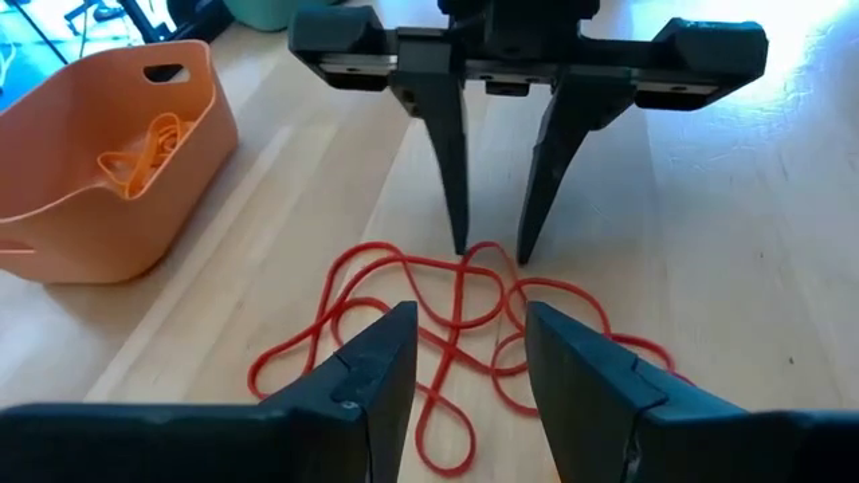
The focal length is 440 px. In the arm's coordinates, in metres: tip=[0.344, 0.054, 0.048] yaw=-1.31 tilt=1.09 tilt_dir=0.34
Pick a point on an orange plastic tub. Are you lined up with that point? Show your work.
Orange plastic tub: at (85, 235)
Going straight down, the gripper lands at: (489, 411)
Gap right in the picture ≈ -0.168 m
Gap up in the picture ≈ 0.070 m
Picture right, in the arm's axes = (cos(yaw), sin(yaw)) = (cos(-1.31), sin(-1.31)) = (0.258, -0.966)
Picture up, in the arm's axes = (-sin(yaw), cos(yaw)) = (0.966, 0.258)
Move = gap right × picture right + gap up × picture up = -0.168 × (0.258, -0.966) + 0.070 × (0.966, 0.258) = (0.024, 0.180) m
Goal = tip + move = (0.344, 0.054) + (0.024, 0.180) = (0.368, 0.234) m
Distance to move = √(0.024² + 0.180²) = 0.182 m
Lined up (within 0.02 m)? 0.182 ≥ 0.02, so no
